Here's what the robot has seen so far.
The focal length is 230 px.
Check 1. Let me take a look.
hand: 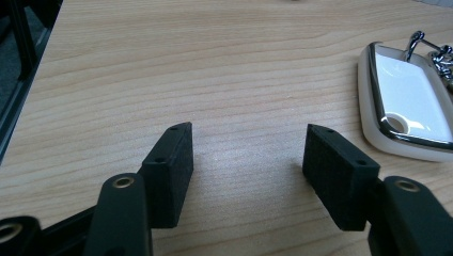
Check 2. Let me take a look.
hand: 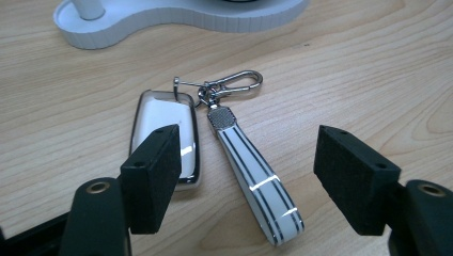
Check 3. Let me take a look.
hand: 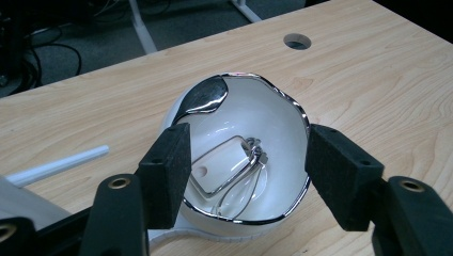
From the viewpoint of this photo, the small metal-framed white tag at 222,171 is 0.225 m away.
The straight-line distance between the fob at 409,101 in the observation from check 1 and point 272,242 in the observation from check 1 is 0.096 m.
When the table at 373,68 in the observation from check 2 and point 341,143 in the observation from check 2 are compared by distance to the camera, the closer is point 341,143 in the observation from check 2.
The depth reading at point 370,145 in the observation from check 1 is 0.115 m.
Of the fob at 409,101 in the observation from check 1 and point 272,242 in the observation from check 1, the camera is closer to point 272,242 in the observation from check 1.
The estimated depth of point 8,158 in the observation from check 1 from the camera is 0.110 m.
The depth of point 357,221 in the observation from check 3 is 0.073 m.
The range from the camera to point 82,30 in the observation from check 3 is 1.556 m.
